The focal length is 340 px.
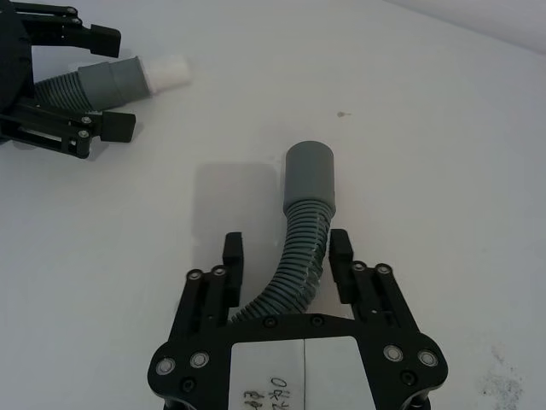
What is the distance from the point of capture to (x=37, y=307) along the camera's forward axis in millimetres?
160

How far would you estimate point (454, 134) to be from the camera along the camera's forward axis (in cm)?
22.5

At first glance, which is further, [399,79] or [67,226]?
[399,79]

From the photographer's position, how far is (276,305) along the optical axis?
0.15 metres

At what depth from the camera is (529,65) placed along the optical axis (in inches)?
10.45

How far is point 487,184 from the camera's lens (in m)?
0.21

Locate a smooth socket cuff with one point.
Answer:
(310,174)

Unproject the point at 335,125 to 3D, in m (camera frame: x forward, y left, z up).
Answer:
(0.222, -0.040, 0.053)

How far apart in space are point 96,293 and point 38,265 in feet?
0.12

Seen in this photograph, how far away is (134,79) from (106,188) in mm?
70

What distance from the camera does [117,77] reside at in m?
0.20

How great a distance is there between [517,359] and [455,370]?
0.03 m

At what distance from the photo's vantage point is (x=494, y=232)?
191 mm

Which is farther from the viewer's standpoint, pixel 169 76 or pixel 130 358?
pixel 169 76

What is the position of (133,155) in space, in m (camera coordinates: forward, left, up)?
(0.200, 0.085, 0.029)

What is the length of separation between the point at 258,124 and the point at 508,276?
0.17 meters

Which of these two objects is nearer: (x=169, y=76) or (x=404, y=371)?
(x=404, y=371)

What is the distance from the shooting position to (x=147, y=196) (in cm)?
18.8
